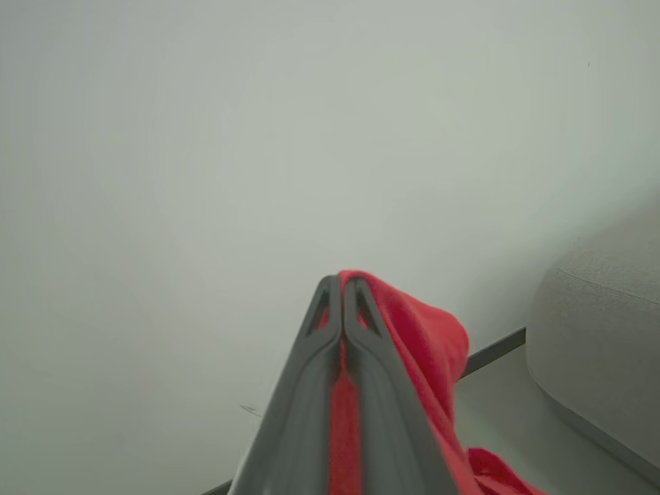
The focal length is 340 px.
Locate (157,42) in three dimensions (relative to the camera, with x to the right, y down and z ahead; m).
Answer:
(-0.239, -0.283, 0.470)

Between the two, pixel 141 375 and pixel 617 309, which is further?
pixel 141 375

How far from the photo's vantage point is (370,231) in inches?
24.83

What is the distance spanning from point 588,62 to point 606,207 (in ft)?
1.156

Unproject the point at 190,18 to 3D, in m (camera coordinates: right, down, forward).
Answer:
(-0.194, -0.319, 0.474)

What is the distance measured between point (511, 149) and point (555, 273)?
0.291 m

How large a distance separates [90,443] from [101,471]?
64 mm

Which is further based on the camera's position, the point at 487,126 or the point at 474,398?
the point at 474,398

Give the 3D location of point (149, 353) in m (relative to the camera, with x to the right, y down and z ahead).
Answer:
(-0.304, 0.179, 0.558)

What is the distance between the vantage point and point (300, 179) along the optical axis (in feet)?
1.870

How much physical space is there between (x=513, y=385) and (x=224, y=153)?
777 mm

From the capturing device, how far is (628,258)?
44.2 centimetres

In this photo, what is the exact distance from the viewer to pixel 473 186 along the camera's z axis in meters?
0.671

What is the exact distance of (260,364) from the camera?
0.624 metres

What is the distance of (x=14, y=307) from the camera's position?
0.487m

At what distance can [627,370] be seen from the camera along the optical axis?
40.2cm

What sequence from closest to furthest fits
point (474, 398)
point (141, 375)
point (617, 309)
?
point (617, 309)
point (141, 375)
point (474, 398)

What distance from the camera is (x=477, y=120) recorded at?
24.98 inches

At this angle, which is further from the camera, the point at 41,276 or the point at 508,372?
the point at 508,372

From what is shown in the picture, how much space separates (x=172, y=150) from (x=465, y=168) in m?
0.526

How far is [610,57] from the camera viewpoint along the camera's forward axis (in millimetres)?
687

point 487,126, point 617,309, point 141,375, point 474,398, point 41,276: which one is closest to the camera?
point 617,309

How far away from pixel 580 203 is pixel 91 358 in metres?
1.060
